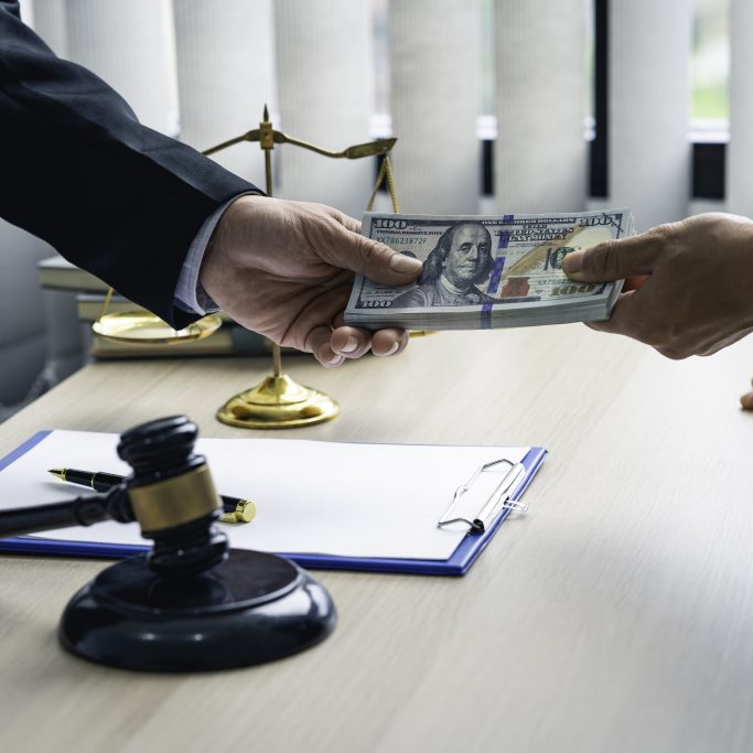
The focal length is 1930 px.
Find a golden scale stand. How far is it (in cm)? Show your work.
Pixel: (278, 385)
Endpoints: (216, 417), (313, 146)
Apparent size = sqrt((313 - 216)**2 + (417 - 146)**2) = 288 px
Actual size ~ 20.1 cm
Depth = focal length * actual size / apparent size = 1930 * 20.1 / 288 = 134.7 cm
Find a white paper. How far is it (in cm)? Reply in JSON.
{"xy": [281, 490], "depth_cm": 116.2}
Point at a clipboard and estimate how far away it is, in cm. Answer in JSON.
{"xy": [451, 504], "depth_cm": 111.9}
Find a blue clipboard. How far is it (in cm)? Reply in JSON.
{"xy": [301, 558], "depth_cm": 105.3}
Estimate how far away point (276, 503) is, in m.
1.138
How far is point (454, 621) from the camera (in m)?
0.989
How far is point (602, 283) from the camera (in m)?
1.262
